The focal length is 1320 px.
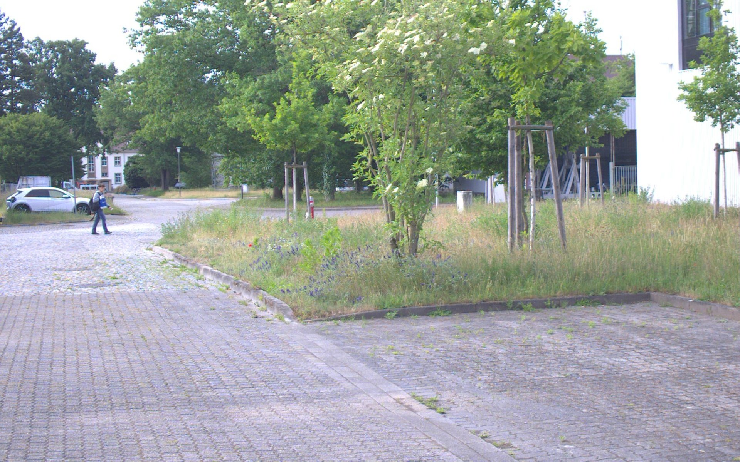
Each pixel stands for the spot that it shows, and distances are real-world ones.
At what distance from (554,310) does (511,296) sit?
1.73ft

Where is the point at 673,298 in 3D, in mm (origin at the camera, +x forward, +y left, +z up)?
(15215, -3529, -833)

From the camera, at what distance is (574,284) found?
15.6 metres

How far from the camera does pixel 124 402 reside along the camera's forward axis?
9.97m

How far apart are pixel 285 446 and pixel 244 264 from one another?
13.1 m

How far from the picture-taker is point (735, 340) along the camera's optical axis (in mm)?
12241

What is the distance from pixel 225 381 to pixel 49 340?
361 cm

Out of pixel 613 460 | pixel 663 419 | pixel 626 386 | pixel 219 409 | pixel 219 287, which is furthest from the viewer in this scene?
pixel 219 287

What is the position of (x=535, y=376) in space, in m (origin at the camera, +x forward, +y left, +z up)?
(10.85, -1.38, -1.23)

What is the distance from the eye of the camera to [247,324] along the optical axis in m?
15.0

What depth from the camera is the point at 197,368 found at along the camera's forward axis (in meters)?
11.7

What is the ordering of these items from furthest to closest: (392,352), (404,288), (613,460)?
(404,288) → (392,352) → (613,460)

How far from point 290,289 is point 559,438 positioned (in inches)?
326

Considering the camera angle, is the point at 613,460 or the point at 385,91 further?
the point at 385,91

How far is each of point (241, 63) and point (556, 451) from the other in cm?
7308

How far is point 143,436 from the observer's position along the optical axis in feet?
29.0

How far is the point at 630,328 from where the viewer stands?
44.5 ft

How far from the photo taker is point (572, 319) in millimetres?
14488

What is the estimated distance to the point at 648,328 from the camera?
44.1 ft

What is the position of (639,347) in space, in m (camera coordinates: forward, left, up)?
(12.15, -2.50, -1.11)

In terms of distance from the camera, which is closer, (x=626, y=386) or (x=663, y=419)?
(x=663, y=419)

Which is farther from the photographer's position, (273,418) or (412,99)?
(412,99)

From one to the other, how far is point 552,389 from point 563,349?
77.0 inches
